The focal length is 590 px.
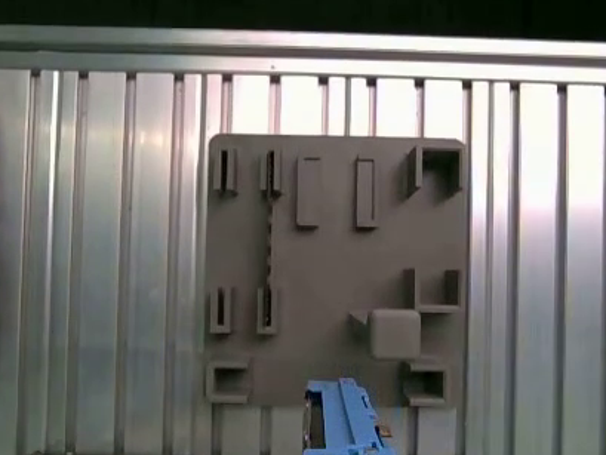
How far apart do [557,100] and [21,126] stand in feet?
1.455

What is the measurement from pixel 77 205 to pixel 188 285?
11.2 centimetres

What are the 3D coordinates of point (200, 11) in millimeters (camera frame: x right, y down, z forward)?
(-227, -480, 1345)

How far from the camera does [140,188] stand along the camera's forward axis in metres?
0.484

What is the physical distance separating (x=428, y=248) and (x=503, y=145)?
0.107 meters

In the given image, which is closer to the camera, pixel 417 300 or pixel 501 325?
pixel 417 300

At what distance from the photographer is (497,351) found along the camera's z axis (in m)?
0.469

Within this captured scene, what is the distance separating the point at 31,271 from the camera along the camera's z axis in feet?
1.567

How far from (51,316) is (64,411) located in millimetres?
78

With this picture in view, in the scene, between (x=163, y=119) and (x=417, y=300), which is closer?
(x=417, y=300)

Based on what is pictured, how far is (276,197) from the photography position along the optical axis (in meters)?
0.470

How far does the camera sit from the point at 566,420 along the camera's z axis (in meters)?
0.463

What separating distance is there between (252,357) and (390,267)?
131 millimetres

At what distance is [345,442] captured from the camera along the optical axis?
0.564 feet

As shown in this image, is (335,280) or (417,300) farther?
(335,280)

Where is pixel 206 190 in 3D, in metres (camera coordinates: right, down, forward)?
(-0.078, -0.029, 0.482)

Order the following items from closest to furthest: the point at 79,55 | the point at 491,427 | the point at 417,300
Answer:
the point at 417,300
the point at 491,427
the point at 79,55

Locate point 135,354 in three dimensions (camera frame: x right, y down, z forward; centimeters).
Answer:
(-13.5, 10.3, 47.0)

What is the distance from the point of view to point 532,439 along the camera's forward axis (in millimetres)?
462

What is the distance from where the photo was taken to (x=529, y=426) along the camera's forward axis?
1.518ft

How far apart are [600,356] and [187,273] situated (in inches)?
13.59

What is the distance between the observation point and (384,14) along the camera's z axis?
52.61 inches

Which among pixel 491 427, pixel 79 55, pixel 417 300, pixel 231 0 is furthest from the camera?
pixel 231 0
